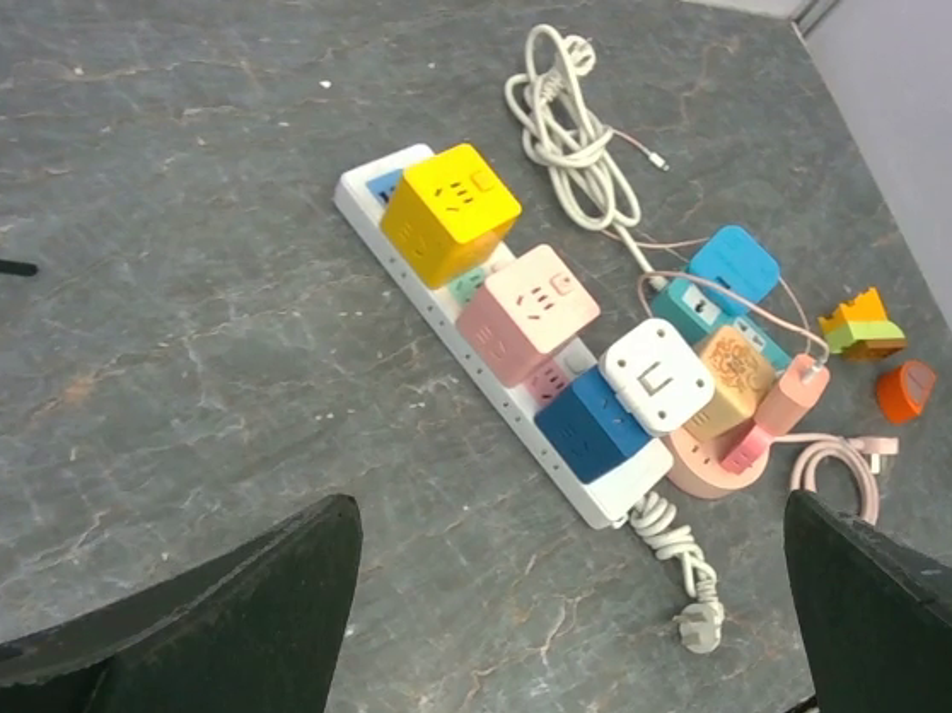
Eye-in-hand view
How far is it from the fingertips to the blue cube seen at <594, 434>?
[A] 57.9in [B] 20.4in [C] 12.1in [D] 34.3in
[C] 12.1in
How far is it from the fingertips to the yellow cube seen at <452, 208>?
[A] 13.5in [B] 22.1in
[A] 13.5in
How far is it from the fingertips to the white power strip seen at <604, 498>?
[A] 7.0in [B] 54.9in [C] 13.9in [D] 27.6in
[C] 13.9in
